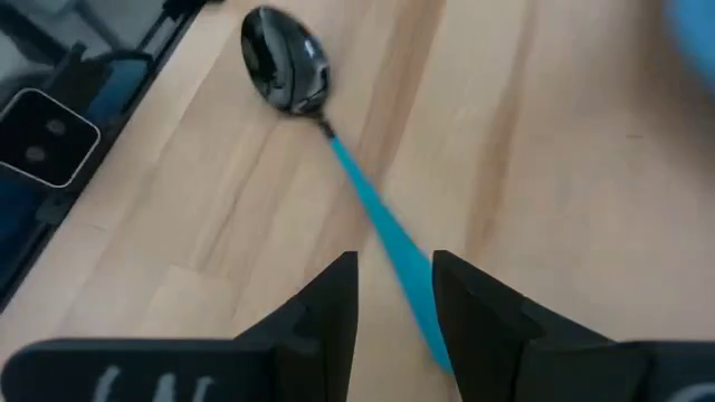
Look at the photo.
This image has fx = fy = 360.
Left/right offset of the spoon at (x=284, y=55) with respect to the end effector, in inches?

That's 2 in to the left.

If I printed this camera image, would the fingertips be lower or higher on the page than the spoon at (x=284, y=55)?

The fingertips are lower in the camera image.

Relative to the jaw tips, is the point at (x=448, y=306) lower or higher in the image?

In the image, the point at (x=448, y=306) appears lower than the jaw tips.

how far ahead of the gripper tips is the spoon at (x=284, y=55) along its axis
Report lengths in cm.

9 cm more.

